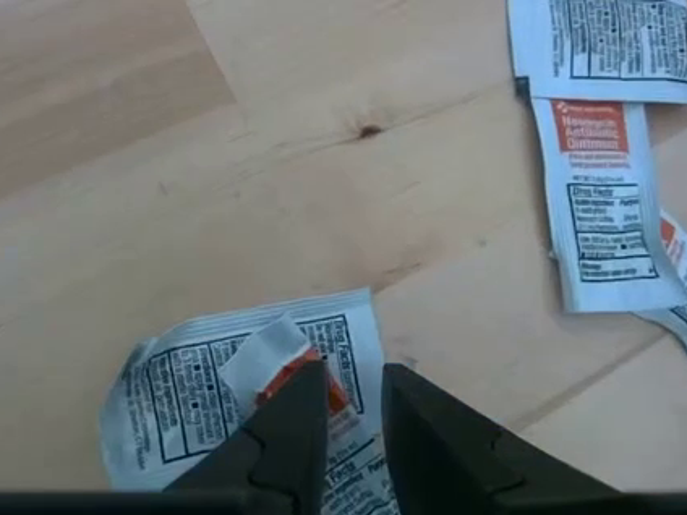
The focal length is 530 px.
Question: The crumpled white packet located at <209, 397> — depth? Give it in millimetres. Answer in JSON.
Answer: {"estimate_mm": 103}

Question: Do we move right or left to line up with the crumpled white packet located at <209, 397>? Answer in JSON.
Answer: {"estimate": "left"}

